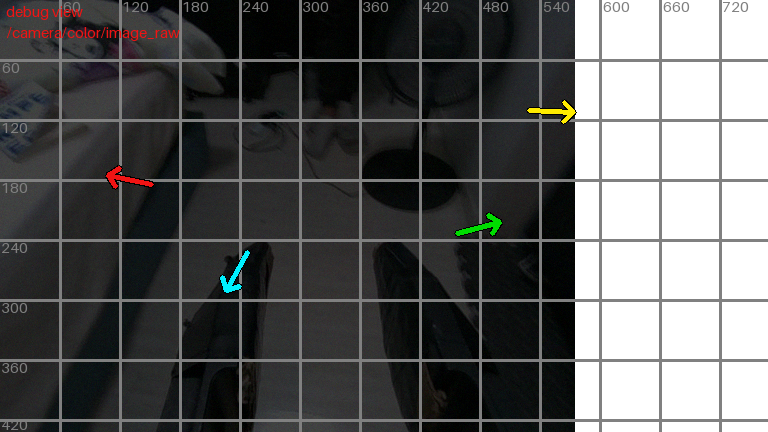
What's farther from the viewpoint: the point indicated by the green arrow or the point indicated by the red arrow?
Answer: the point indicated by the green arrow
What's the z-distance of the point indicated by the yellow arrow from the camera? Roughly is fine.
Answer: ~765 mm
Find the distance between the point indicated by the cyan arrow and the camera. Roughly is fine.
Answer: ~77 mm
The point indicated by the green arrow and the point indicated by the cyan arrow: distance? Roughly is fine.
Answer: ~1109 mm
